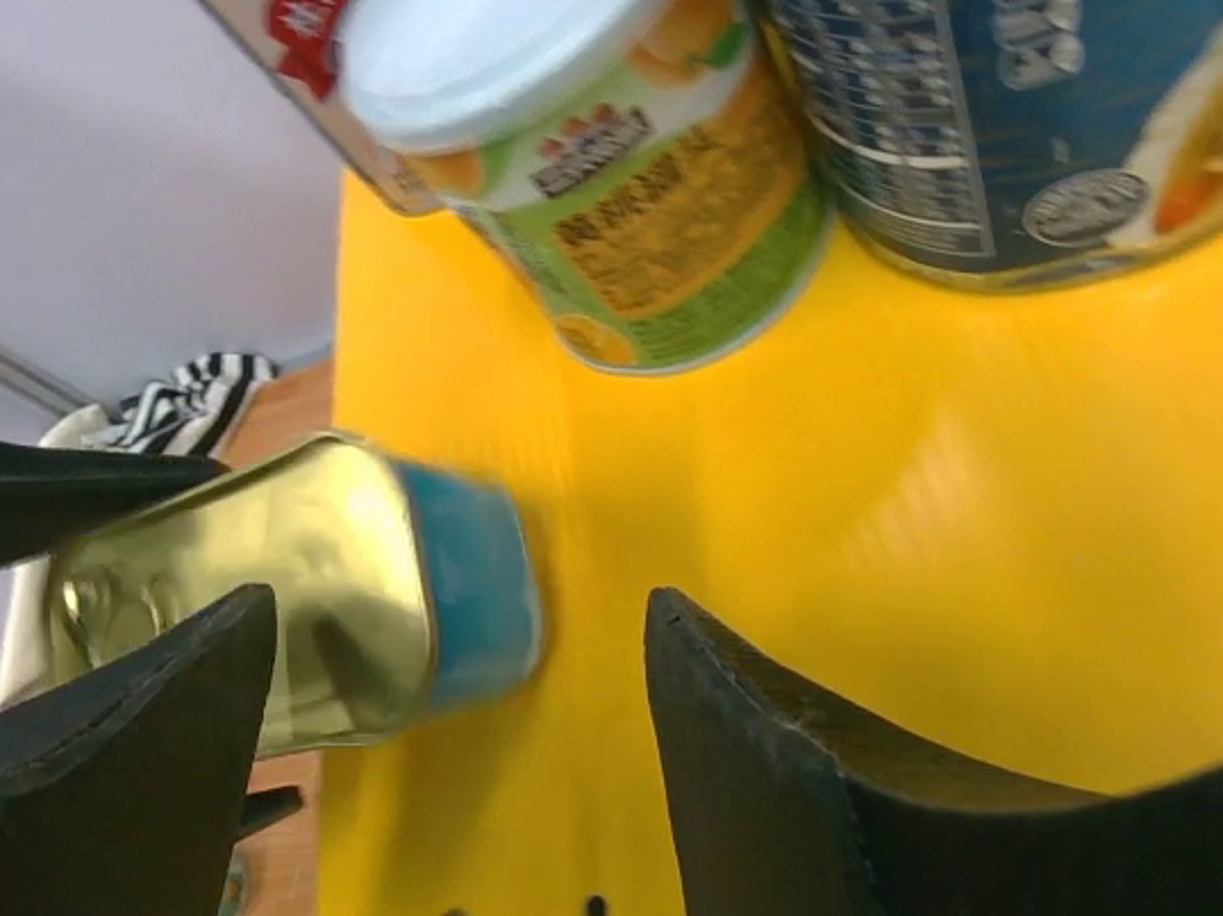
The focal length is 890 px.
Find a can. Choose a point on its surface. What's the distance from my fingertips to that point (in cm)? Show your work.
Where the fingertips would meet: at (457, 611), depth ~ 14.9 cm
Can: at (394, 562), depth ~ 15.4 cm
Ahead = object depth - fingertip depth = 15.4 - 14.9 = 0.5 cm
Right of the fingertips ~ -1.1 cm
Down from the fingertips ~ -0.8 cm
Distance = sqrt(ahead**2 + right**2 + down**2) = sqrt(0.5**2 + (-1.1)**2 + (-0.8)**2) = 1.4 cm
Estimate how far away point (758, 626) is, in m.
0.167
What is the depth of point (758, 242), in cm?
17.9
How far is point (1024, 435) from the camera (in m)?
0.155
